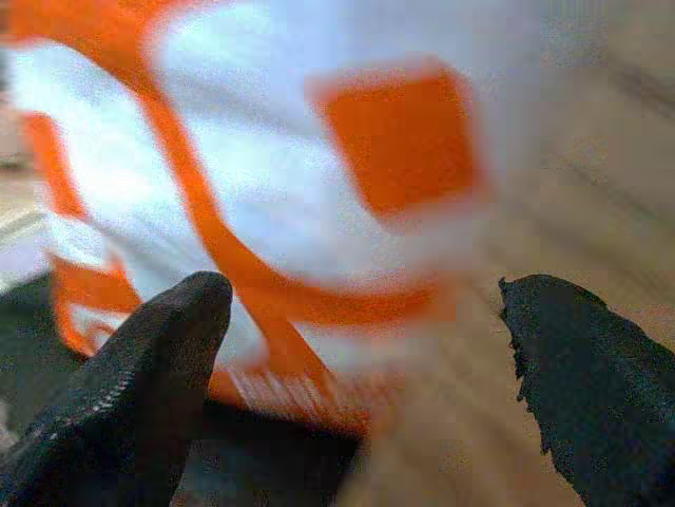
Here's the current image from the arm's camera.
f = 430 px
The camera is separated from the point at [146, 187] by 220 mm.
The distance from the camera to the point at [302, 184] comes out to 197 mm.
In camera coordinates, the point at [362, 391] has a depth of 260 mm.
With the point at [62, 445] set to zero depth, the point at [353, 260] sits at 162 mm.
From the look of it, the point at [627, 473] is 63 mm from the camera.
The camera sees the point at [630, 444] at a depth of 62 mm.
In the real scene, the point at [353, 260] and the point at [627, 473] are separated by 158 mm, point to point.
